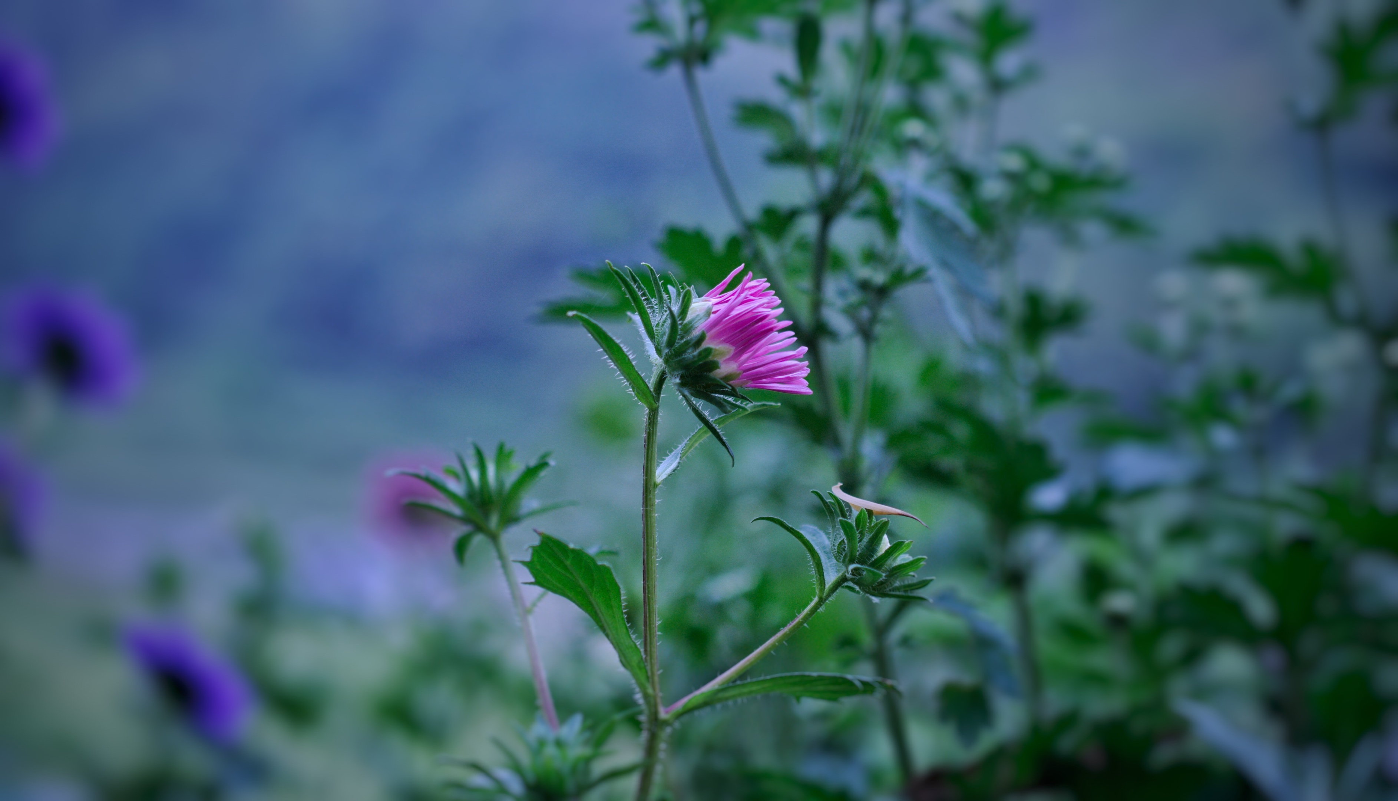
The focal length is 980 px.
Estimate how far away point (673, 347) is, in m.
0.158
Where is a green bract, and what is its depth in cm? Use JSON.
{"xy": [484, 492], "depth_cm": 18.9}
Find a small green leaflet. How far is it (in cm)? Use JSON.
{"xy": [792, 686], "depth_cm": 17.4}
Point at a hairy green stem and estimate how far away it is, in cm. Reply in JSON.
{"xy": [649, 593], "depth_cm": 17.1}
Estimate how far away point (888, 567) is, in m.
0.160
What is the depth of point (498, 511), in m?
0.192
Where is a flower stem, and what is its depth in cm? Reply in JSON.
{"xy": [527, 636], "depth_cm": 19.7}
